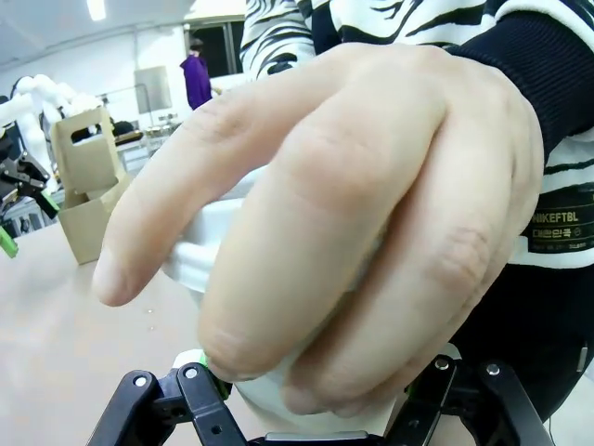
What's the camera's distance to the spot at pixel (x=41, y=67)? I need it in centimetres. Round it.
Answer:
Roughly 425 cm.
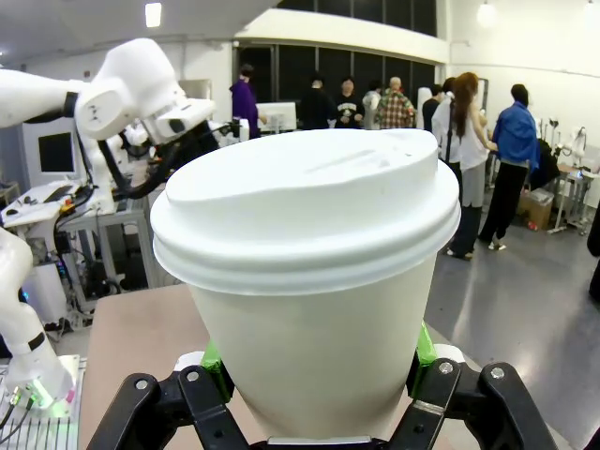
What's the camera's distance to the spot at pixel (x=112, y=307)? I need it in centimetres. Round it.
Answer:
Roughly 80 cm.
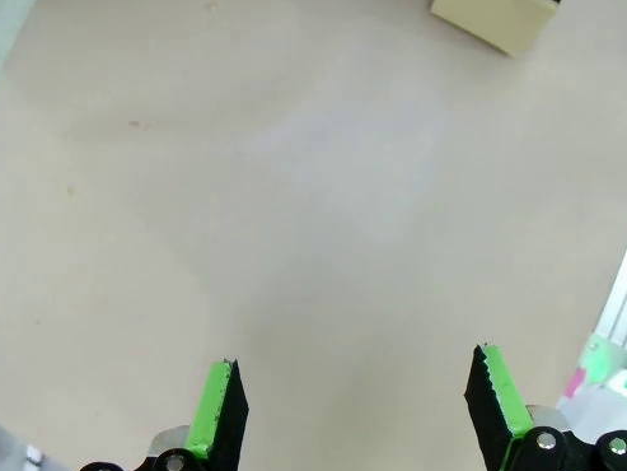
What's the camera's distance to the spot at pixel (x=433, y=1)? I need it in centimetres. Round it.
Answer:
Roughly 35 cm.
